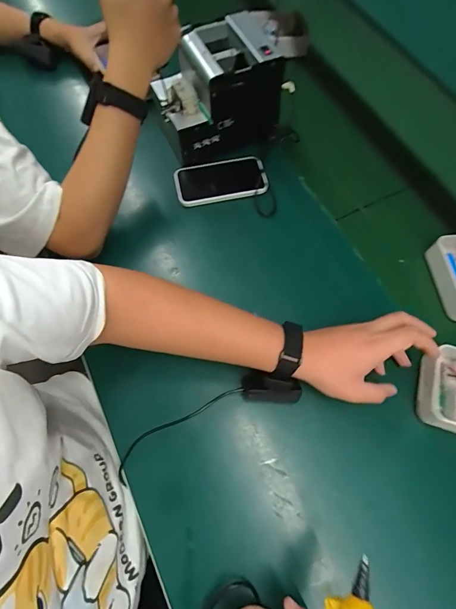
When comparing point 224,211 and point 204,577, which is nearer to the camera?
point 204,577

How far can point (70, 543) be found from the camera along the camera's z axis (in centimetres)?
32.6

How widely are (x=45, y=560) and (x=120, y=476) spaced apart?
157 mm

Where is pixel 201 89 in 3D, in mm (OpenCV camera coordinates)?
(-42, -344, 536)

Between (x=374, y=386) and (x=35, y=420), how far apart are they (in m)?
0.360

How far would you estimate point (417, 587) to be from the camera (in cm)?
37.3

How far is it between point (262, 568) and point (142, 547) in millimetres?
149

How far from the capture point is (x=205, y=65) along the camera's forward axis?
498mm

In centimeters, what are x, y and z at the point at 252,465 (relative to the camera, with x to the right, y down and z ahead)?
(3.1, 19.9, 41.4)

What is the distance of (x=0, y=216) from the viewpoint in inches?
16.55

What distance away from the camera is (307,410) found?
1.495 ft

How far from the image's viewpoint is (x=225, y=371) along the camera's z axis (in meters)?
0.440

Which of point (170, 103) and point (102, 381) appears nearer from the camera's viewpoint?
point (102, 381)

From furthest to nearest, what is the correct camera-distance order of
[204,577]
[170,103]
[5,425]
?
1. [170,103]
2. [204,577]
3. [5,425]

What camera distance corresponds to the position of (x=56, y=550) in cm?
30.8

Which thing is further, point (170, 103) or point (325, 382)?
point (170, 103)

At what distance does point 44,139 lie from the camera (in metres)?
0.738

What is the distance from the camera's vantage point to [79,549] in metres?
0.332

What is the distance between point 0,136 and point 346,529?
24.81 inches

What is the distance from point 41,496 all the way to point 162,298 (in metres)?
0.212

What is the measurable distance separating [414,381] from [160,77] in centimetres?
59.8

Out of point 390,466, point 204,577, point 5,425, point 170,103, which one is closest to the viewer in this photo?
point 5,425

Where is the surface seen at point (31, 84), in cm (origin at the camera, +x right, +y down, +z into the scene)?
(-39.7, -44.4, 67.4)
